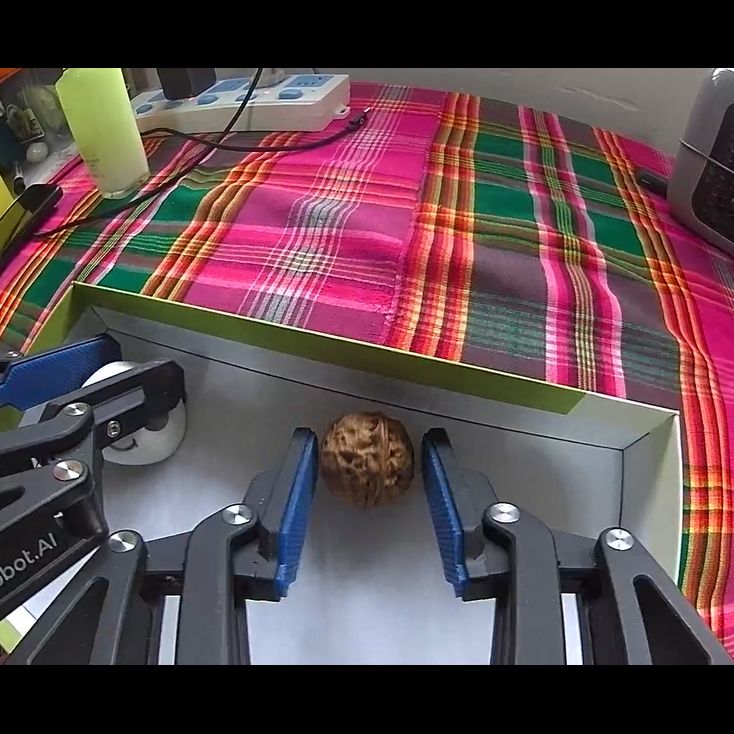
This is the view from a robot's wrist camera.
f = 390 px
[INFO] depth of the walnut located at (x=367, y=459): 11 centimeters
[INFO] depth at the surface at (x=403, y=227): 19 centimeters
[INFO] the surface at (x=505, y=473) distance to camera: 13 centimeters
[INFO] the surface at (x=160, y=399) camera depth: 12 centimeters
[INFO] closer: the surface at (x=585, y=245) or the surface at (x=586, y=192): the surface at (x=585, y=245)
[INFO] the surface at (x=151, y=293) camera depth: 17 centimeters
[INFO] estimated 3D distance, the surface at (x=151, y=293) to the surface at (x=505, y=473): 18 centimeters
